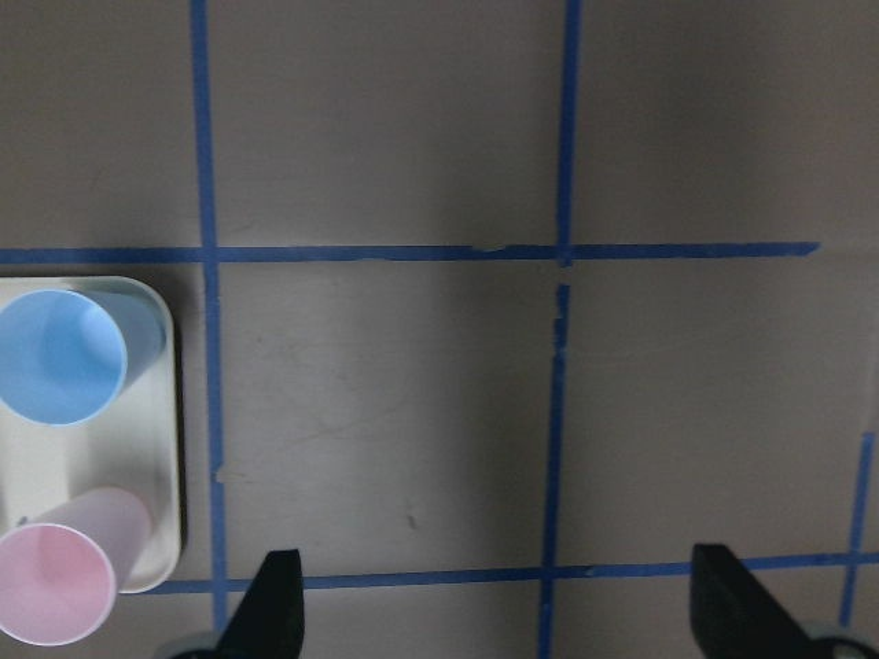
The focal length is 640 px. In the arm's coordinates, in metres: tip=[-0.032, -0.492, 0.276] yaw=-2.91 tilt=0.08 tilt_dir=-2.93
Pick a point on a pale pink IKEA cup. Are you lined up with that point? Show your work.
Pale pink IKEA cup: at (65, 562)
Where the gripper would land: (429, 366)
Gap right in the picture ≈ -0.251 m
Gap up in the picture ≈ -0.122 m
Picture right, in the arm's axes = (cos(yaw), sin(yaw)) = (cos(-2.91), sin(-2.91)) = (-0.973, -0.230)
Picture up, in the arm's axes = (-sin(yaw), cos(yaw)) = (0.230, -0.973)
Move = gap right · picture right + gap up · picture up = -0.251 · (-0.973, -0.230) + (-0.122) · (0.230, -0.973) = (0.216, 0.176) m
Goal = tip + move = (-0.032, -0.492) + (0.216, 0.176) = (0.184, -0.316) m
Length of the move = √(0.216² + 0.176²) = 0.279 m
Lined up (within 0.02 m)? 0.279 ≥ 0.02, so no
